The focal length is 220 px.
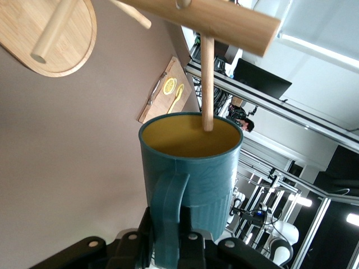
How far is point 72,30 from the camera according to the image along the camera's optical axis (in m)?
0.327

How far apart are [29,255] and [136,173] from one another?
0.463 m

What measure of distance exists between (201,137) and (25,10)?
0.266m

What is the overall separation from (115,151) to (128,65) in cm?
26.5

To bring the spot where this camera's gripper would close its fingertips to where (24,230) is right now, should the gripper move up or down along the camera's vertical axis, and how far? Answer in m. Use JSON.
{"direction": "down", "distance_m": 0.135}

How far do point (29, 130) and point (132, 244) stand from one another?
335 mm

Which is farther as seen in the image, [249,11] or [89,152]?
[89,152]

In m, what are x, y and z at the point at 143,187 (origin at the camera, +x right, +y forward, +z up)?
(-0.195, 1.133, -0.267)

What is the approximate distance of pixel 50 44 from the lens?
146 millimetres

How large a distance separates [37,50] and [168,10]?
0.091 metres

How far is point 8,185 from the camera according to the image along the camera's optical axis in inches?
14.39

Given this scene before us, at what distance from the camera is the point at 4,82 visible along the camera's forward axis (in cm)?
28.4

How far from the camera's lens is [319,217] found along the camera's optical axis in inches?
62.48

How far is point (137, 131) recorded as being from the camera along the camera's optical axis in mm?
729

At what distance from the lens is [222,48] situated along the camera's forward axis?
790 millimetres

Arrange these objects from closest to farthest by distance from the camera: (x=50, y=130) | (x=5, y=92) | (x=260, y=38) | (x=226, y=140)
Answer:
(x=260, y=38) < (x=226, y=140) < (x=5, y=92) < (x=50, y=130)

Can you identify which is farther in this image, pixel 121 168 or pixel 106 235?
pixel 106 235

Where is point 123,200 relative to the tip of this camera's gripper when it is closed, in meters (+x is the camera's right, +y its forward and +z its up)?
(-0.239, 0.774, -0.213)

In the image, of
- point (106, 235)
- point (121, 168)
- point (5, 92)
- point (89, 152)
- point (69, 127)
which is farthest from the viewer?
point (106, 235)

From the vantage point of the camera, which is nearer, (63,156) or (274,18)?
(274,18)

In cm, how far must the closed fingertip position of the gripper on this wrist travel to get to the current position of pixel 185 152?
5.8

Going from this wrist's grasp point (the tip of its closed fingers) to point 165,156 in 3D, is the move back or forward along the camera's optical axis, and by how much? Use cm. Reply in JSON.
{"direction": "back", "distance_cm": 3.0}

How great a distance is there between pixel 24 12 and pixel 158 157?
0.886 feet

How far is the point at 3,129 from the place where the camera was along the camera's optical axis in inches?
12.30

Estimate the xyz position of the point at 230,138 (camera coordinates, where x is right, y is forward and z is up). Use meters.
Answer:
(0.040, 0.174, -0.001)

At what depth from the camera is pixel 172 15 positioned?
15.0 centimetres

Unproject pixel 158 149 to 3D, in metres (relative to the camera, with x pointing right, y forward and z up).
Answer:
(-0.019, 0.182, -0.010)
